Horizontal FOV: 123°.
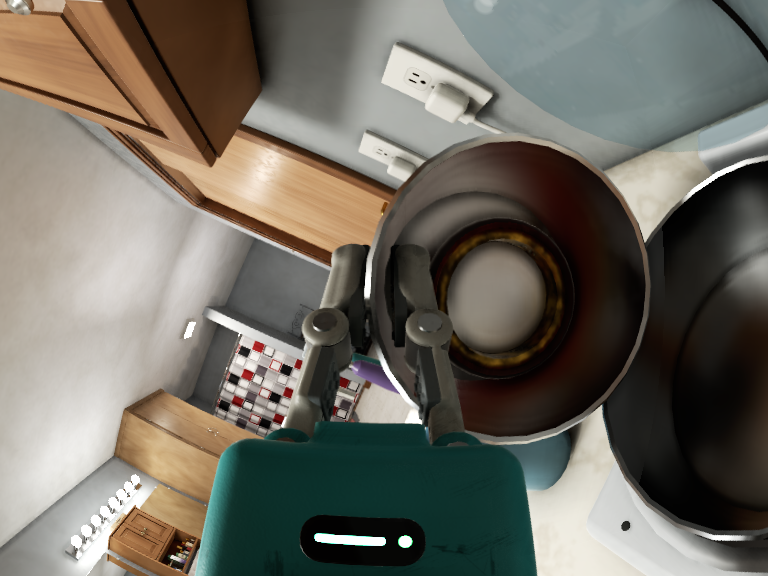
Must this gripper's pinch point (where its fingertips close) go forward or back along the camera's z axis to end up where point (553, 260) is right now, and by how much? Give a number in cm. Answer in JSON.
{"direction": "forward", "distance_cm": 3.1}

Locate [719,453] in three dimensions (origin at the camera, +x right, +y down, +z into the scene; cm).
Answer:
(15.3, 7.5, 9.8)

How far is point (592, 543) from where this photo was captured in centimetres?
17.9

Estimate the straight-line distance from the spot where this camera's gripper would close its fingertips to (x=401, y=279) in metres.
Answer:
0.013

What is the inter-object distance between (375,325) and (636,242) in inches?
3.86

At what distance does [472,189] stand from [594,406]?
108 mm

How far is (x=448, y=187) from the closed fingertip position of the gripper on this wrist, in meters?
0.056

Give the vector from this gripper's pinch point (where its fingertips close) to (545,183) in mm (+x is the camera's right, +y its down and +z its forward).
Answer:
(67, -41, 12)

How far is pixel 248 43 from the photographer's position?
35.1 cm

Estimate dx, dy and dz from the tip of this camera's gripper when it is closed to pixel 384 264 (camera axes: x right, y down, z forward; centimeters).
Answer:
(0.1, -0.7, 2.6)

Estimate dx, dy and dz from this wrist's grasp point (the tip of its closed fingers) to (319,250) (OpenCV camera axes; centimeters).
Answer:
(-39.5, -22.8, 204.4)

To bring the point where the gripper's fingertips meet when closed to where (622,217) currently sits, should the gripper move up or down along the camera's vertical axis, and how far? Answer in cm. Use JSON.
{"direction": "up", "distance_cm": 2.4}

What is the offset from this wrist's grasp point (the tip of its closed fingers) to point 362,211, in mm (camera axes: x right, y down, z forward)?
(-59, -213, 870)

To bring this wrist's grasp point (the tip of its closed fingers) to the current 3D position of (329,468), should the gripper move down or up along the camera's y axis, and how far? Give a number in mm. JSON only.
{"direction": "down", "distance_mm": 32}

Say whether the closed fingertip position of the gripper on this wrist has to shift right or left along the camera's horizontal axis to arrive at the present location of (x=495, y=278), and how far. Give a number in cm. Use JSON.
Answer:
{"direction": "right", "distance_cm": 5.4}

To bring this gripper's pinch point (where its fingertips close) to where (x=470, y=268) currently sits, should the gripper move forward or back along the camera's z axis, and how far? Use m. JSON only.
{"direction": "forward", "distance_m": 0.044}

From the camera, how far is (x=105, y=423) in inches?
89.54

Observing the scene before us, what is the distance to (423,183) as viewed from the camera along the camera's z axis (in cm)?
11.4

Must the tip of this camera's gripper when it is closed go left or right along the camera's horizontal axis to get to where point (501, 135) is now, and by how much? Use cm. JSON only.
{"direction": "right", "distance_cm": 3.9}

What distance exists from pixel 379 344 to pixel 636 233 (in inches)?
3.89
